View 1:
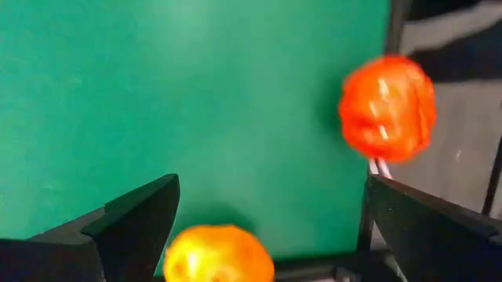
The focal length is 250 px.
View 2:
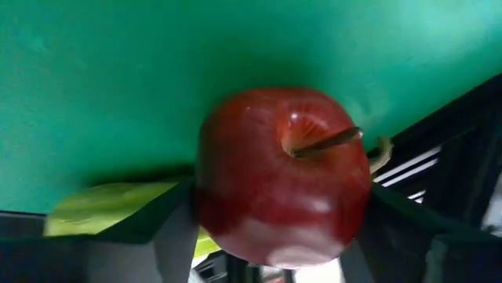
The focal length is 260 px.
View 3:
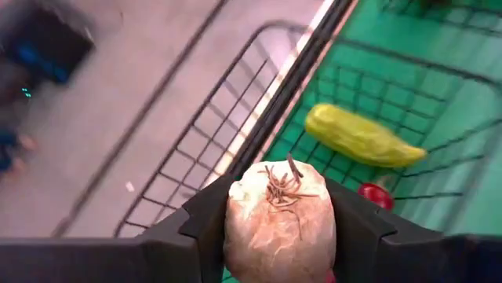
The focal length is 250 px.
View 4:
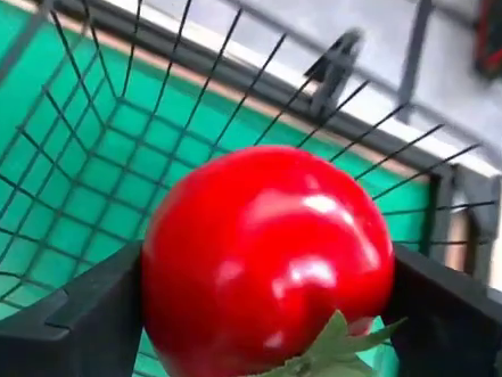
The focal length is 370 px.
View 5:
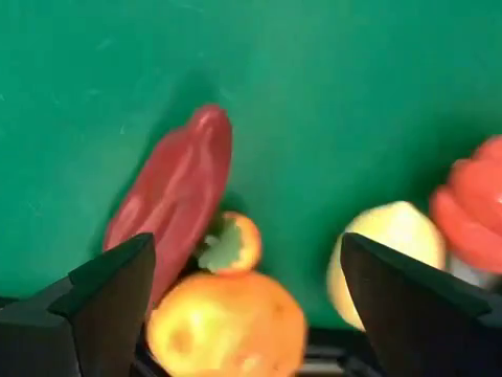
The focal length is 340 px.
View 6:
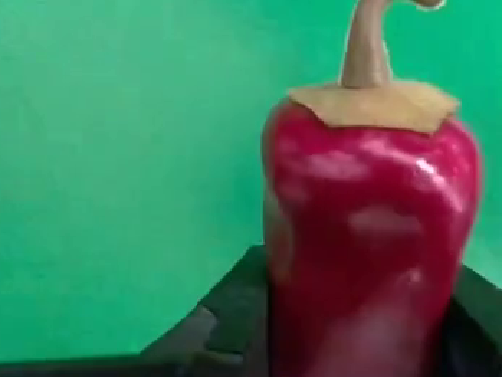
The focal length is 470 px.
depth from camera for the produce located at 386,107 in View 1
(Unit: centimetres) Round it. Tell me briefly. Somewhere near 19 cm.
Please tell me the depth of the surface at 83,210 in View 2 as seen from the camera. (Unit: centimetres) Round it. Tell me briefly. Estimated at 13 cm.
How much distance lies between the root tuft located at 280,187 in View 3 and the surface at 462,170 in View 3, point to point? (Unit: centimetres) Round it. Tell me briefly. 27 cm
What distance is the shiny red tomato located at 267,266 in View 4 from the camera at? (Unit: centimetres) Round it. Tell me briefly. 8 cm or so.
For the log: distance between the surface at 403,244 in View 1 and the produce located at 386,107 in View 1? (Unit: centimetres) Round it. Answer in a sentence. The distance is about 13 cm.
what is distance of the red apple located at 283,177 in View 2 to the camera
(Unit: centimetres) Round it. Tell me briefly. Around 8 cm.
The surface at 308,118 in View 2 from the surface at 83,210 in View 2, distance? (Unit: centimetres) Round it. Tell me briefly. Roughly 12 cm in a straight line.
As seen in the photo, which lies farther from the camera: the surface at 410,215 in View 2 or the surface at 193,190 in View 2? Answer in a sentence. It would be the surface at 193,190 in View 2.
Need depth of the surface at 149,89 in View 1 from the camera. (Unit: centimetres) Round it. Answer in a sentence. It's roughly 21 cm from the lens.
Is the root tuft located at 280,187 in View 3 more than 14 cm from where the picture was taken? No
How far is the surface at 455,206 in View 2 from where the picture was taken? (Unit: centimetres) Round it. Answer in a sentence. Its depth is about 12 cm.
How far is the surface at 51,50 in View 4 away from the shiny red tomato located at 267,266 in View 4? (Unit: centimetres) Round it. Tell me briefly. Just about 30 cm.
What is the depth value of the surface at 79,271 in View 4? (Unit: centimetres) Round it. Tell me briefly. Maybe 27 cm.
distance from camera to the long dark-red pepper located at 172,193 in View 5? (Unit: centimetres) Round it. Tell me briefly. Roughly 15 cm.
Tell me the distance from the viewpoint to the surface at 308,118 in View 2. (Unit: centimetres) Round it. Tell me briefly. Roughly 9 cm from the viewpoint.
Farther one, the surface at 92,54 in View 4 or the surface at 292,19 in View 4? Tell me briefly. Probably the surface at 292,19 in View 4.
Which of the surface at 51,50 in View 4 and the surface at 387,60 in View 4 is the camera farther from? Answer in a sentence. The surface at 387,60 in View 4 is deeper.
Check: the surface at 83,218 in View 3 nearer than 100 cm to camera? No
